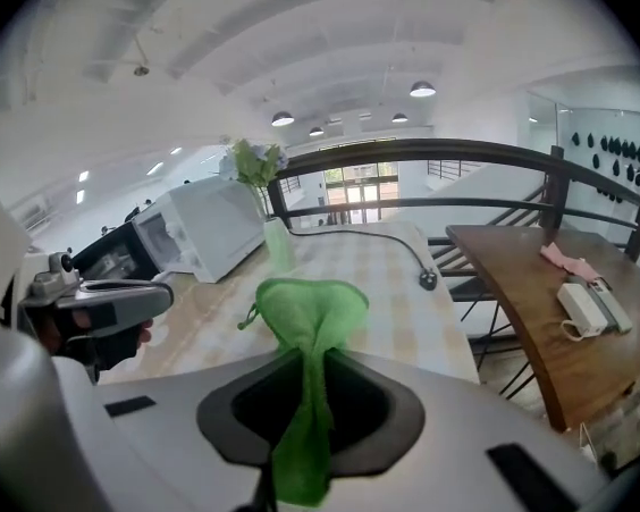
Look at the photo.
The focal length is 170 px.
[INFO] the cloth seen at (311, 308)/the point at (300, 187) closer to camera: the cloth seen at (311, 308)
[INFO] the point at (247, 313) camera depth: 296 millimeters
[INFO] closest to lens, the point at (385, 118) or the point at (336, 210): the point at (336, 210)
